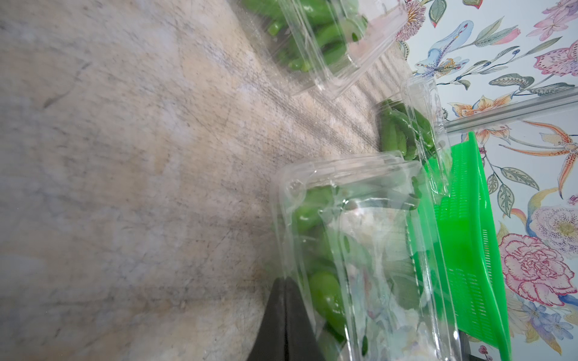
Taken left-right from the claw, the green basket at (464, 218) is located 24.9 centimetres right.
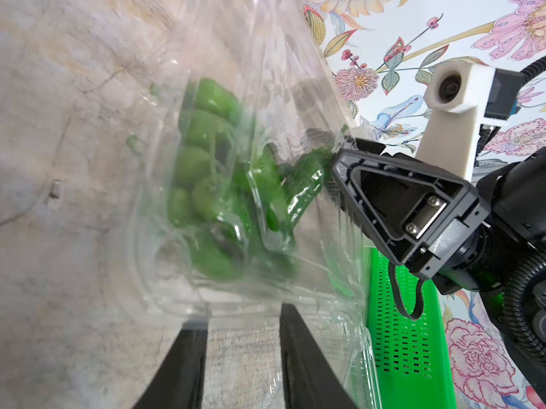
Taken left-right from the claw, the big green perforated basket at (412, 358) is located 22.2 centimetres right.
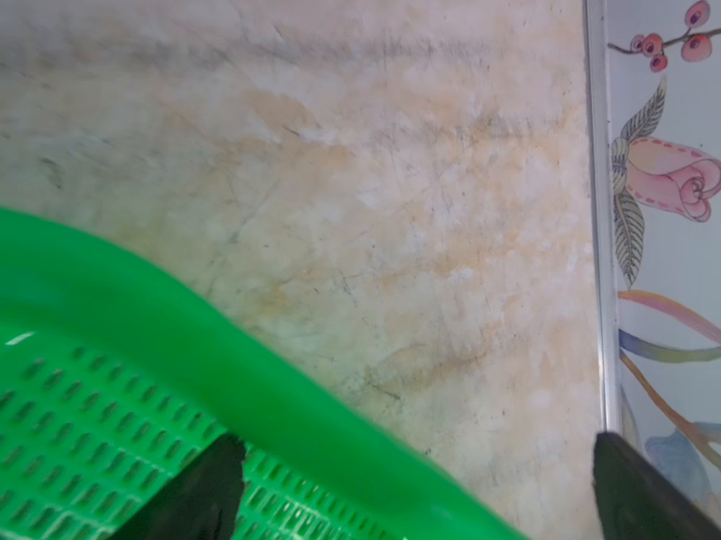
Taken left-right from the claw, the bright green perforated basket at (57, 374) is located 11.9 centimetres left.
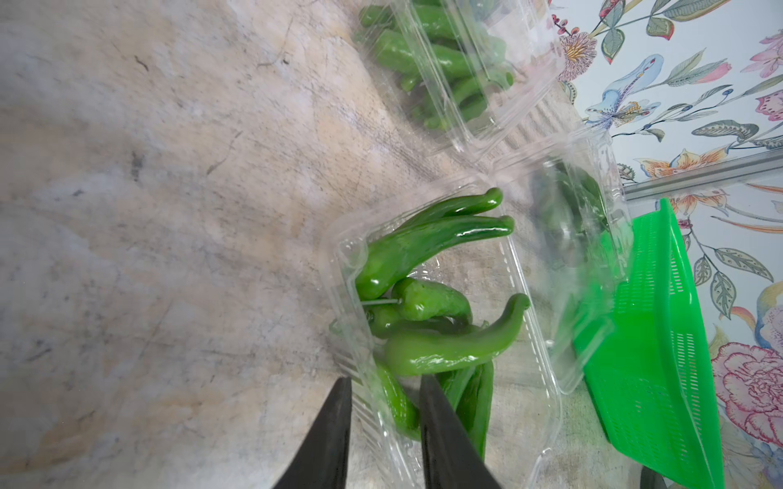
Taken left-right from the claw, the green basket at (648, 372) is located 27.0 centimetres right.
